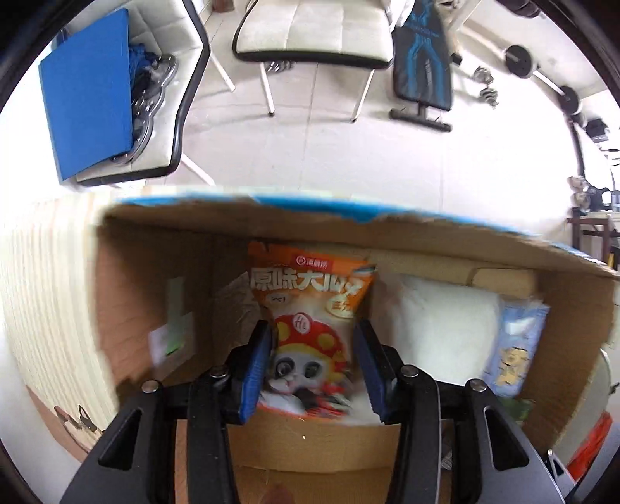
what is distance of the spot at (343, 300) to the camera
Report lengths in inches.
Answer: I'd estimate 5in.
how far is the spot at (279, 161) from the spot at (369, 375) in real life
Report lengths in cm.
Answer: Around 86cm, point to point.
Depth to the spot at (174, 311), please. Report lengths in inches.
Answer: About 4in.
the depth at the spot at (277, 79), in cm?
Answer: Close to 78cm.
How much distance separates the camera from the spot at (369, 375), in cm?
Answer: Roughly 9cm.
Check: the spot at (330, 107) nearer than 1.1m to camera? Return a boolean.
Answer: true
